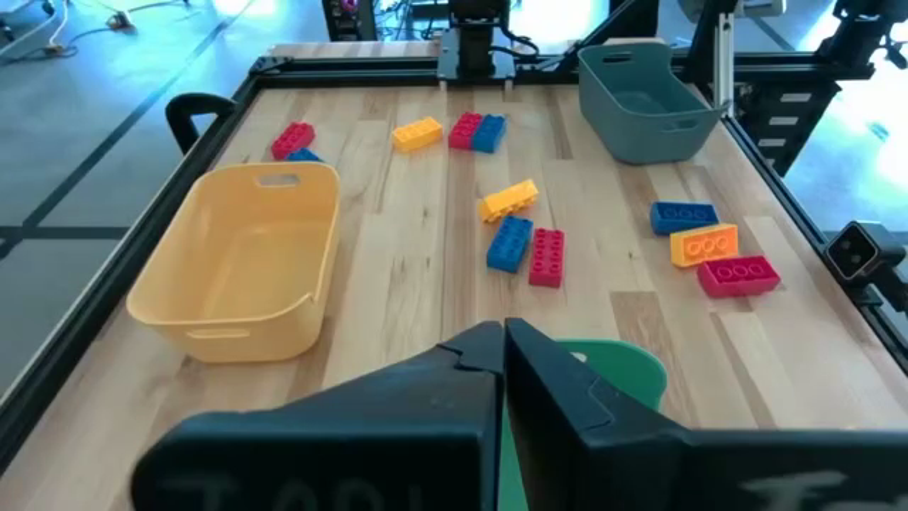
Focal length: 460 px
Question: The blue block at 676,217 would vanish from the frame earliest under a pan in which direction, left or right?
Answer: Left

Question: If a tool sits on the right side of the blue block at 676,217 in the camera's view and pushes it sideways, will the blue block at 676,217 move away from the gripper?
Answer: No

